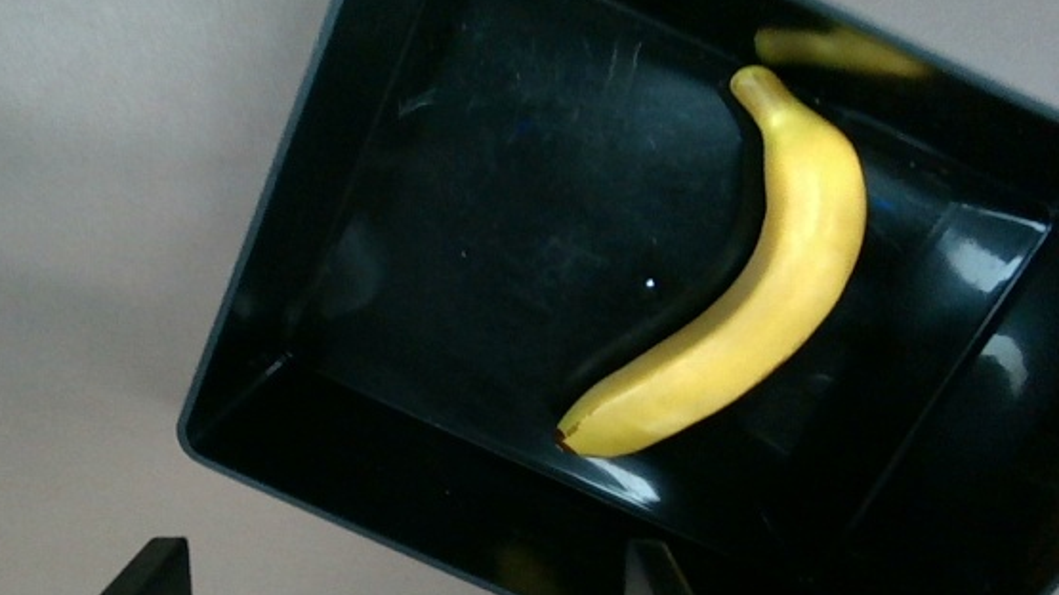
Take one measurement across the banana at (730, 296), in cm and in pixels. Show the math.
True span ≈ 16.8 cm
Edges: (658, 442), (821, 116)
Apparent span = √((821 − 658)² + (442 − 116)²) = 364 px
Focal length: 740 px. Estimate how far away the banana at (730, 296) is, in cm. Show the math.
Depth = focal length × true span ÷ apparent span = 740 × 16.8 ÷ 364 = 34.2 cm
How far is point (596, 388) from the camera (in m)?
0.37
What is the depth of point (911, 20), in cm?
35.0
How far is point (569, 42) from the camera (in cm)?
35.3
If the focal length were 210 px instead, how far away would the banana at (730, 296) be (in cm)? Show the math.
Depth = focal length × true span ÷ apparent span = 210 × 16.8 ÷ 364 = 9.7 cm
